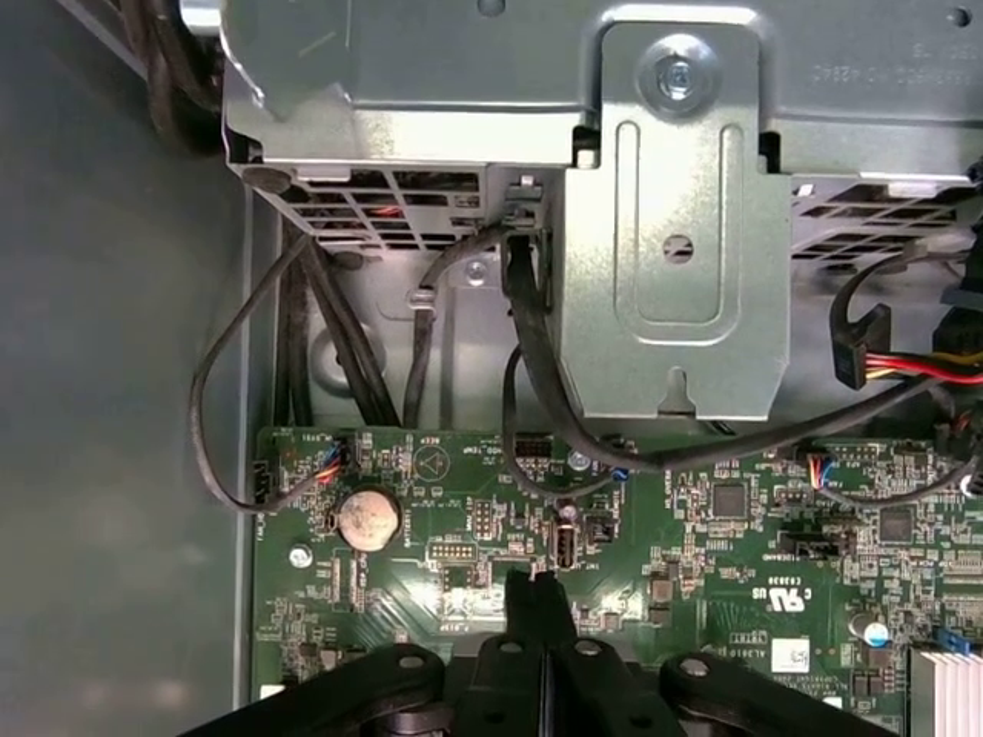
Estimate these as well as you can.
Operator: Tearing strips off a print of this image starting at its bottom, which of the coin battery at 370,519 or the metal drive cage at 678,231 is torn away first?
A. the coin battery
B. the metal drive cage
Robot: A.
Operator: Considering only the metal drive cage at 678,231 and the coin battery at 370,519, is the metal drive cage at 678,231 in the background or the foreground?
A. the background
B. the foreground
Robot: B.
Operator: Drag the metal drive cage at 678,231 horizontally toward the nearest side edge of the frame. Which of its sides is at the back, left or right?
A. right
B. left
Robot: B.
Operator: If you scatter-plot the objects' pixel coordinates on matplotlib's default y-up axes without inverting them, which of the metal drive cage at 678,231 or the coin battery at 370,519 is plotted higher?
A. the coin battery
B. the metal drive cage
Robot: A.
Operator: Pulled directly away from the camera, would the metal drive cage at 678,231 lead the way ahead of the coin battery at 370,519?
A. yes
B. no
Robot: B.
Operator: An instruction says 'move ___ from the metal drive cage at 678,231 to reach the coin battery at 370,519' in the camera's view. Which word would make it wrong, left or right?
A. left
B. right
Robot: B.
